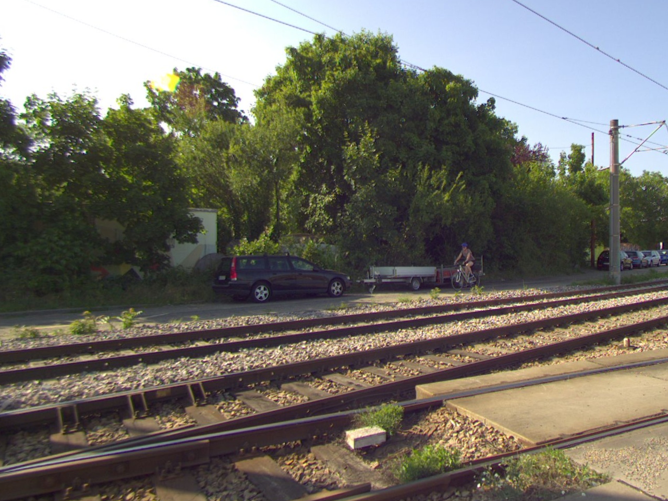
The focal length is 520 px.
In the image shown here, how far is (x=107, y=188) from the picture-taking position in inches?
670

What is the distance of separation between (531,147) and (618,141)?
48.7 feet

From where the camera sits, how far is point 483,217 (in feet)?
84.1

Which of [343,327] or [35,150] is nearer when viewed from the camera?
[343,327]

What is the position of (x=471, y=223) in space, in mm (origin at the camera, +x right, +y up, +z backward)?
(6723, 1238, -24605)

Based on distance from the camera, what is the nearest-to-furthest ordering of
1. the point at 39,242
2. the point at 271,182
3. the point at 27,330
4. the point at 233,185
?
the point at 27,330 < the point at 39,242 < the point at 233,185 < the point at 271,182

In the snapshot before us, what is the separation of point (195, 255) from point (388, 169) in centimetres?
928

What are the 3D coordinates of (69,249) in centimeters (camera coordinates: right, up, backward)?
(-773, 1, -1619)

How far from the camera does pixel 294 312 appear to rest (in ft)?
44.9

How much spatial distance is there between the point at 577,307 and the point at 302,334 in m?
7.41

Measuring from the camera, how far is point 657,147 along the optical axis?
21234mm

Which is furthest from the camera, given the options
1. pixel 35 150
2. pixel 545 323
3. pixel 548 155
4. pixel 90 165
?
pixel 548 155

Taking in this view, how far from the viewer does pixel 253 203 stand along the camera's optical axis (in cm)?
2225

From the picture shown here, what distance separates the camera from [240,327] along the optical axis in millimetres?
10731

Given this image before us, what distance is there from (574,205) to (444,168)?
10.7m

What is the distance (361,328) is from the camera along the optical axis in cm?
984

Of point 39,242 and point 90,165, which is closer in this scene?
point 39,242

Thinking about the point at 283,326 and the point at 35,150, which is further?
the point at 35,150

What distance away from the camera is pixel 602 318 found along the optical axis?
1118 cm

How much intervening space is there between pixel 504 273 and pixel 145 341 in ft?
72.5

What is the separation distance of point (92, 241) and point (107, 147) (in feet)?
9.67

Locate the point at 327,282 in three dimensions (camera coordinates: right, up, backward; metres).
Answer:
(-0.17, -1.03, -17.36)

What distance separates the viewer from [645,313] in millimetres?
11988
